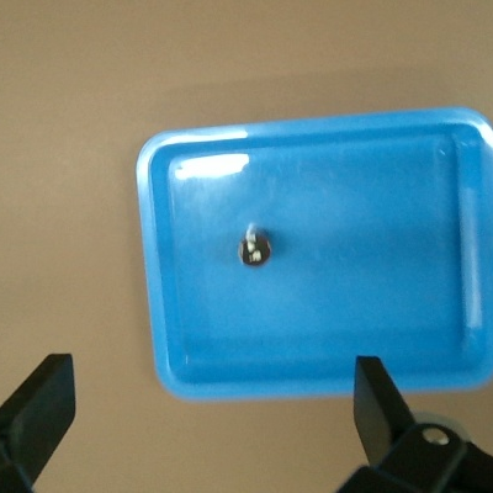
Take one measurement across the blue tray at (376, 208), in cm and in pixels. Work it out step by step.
Real size ≈ 26.4 cm
Edge pixels: (315, 119), (330, 394)
Size in pixels = √((330 − 315)² + (394 − 119)²) = 275 px
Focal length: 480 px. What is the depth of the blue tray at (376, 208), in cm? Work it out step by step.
Distance = focal length × real size / size in pixels = 480 × 26.4 / 275 = 46.1 cm
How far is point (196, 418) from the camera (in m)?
0.496
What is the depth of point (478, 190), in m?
0.443
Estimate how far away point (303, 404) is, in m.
0.487
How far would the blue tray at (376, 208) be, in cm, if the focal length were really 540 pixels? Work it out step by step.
Distance = focal length × real size / size in pixels = 540 × 26.4 / 275 = 51.8 cm
